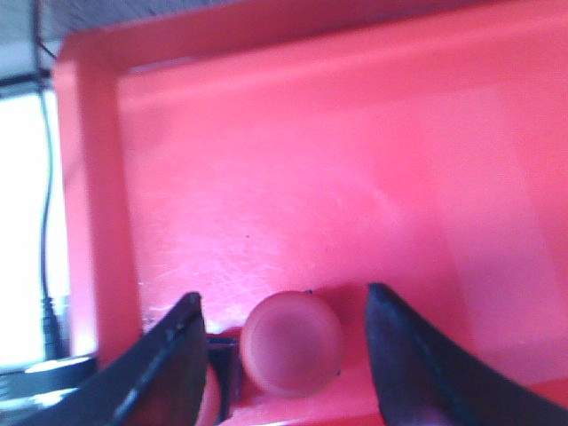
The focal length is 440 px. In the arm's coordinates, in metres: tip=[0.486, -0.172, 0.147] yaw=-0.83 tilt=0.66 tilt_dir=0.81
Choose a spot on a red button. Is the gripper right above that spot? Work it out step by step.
Red button: at (293, 342)
Where the gripper would land: (298, 327)
Offset right in the image ≈ -0.002 m
Offset up in the image ≈ -0.005 m
Image right, in the arm's axes = (cos(yaw), sin(yaw)) = (cos(-0.83), sin(-0.83)) = (0.675, -0.738)
Image up, in the arm's axes = (-sin(yaw), cos(yaw)) = (0.738, 0.675)
Move = offset right × image right + offset up × image up = -0.002 × (0.675, -0.738) + (-0.005) × (0.738, 0.675) = (-0.005, -0.002) m
Goal = tip + move = (0.486, -0.172) + (-0.005, -0.002) = (0.481, -0.174) m
Length of the move = √((-0.005)² + (-0.002)²) = 0.005 m
Lined up (within 0.02 m)? 0.005 < 0.02, so yes
